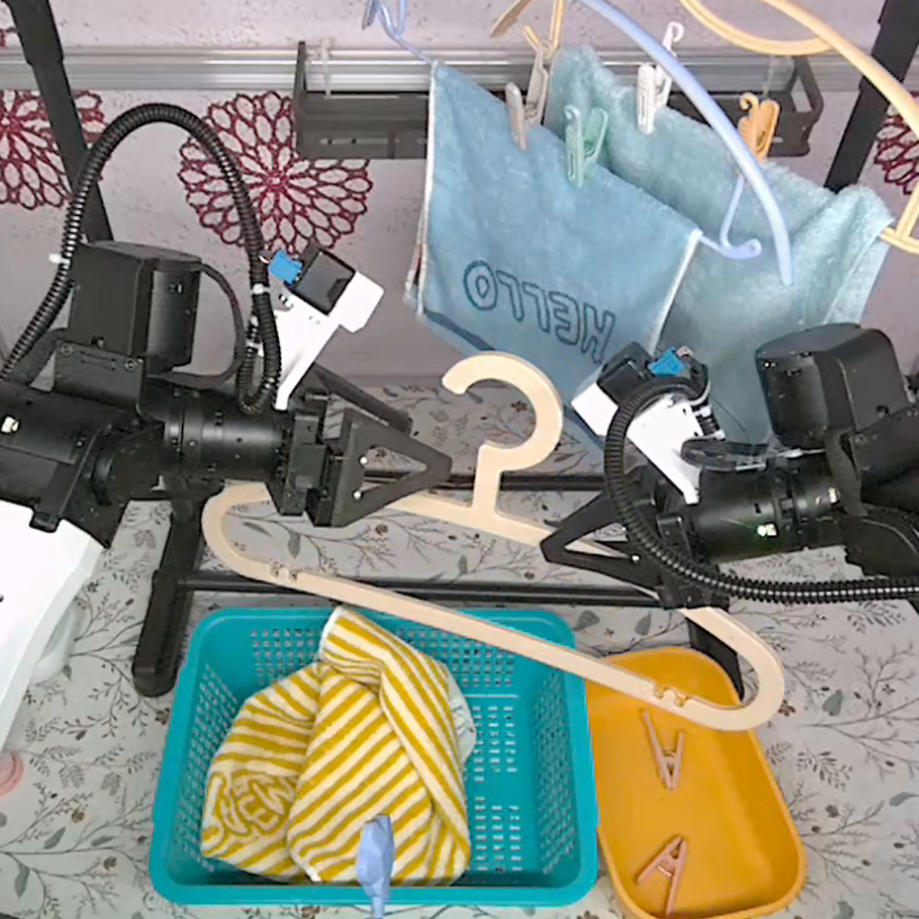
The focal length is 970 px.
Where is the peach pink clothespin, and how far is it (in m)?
(668, 763), 0.903 m
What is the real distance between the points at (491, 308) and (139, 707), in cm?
51.7
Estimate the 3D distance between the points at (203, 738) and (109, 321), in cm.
48.1
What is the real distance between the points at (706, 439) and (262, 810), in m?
0.529
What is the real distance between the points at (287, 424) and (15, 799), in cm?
57.6
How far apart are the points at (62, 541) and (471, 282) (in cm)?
49.8
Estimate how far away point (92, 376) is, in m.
0.505
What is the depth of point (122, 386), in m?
0.502
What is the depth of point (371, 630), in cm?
84.4
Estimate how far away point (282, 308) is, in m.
0.549
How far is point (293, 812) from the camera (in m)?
0.836
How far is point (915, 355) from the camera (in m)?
1.252
